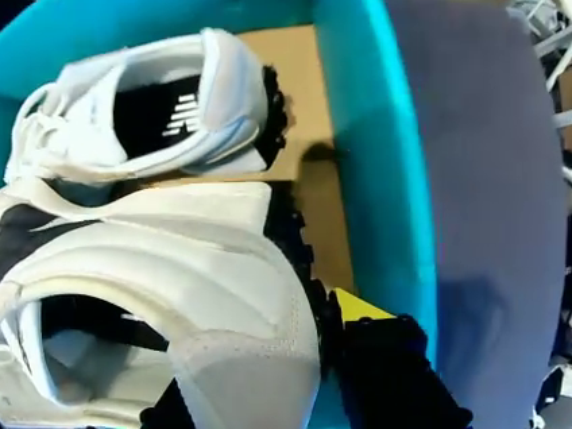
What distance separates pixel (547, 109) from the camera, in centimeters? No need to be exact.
I'd say 23 centimeters.
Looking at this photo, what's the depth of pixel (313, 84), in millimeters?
Somewhere near 232 millimeters.
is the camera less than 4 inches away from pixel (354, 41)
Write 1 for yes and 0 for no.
0
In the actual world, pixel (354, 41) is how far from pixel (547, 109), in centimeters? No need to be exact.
I'd say 32 centimeters.
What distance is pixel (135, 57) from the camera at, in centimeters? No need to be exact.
The depth is 14 centimeters.
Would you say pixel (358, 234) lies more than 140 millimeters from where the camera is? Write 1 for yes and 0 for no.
1
